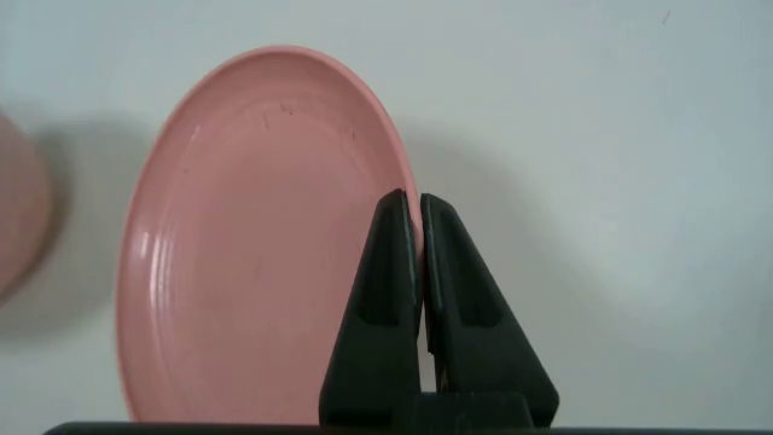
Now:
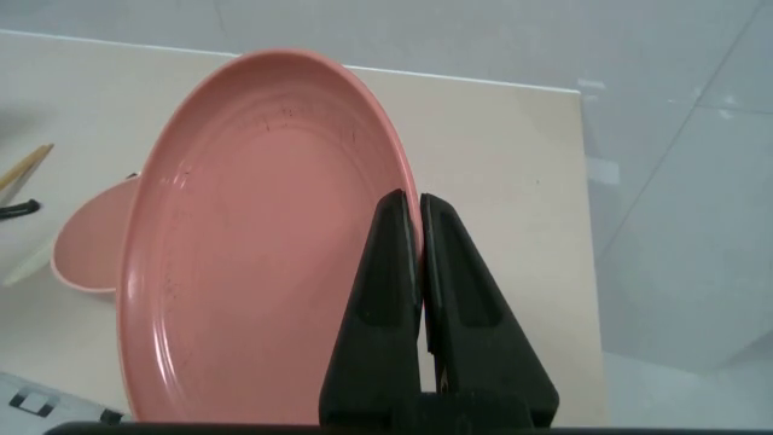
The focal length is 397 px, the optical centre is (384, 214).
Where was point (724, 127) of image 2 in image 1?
out of view
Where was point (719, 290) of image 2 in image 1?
out of view
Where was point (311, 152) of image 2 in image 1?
moved
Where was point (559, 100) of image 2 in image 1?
out of view
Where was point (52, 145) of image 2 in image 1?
out of view
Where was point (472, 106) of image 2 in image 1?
out of view
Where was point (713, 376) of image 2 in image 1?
out of view
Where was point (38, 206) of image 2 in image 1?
out of view
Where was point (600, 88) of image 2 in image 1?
out of view
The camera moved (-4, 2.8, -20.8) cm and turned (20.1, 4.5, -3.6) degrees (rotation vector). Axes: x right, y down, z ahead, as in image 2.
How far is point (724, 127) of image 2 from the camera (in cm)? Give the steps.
Match in image 1: out of view, so can't triangulate
Depth ≈ 58.8 cm
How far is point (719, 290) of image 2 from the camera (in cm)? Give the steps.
Match in image 1: out of view, so can't triangulate
Depth ≈ 83.9 cm
